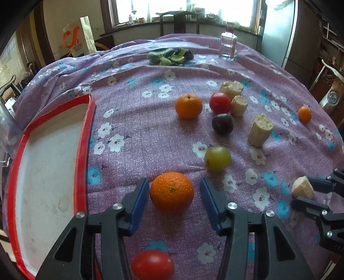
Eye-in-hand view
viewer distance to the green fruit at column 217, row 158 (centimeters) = 12.1
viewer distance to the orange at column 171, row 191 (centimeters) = 9.6
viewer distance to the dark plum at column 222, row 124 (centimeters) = 14.8
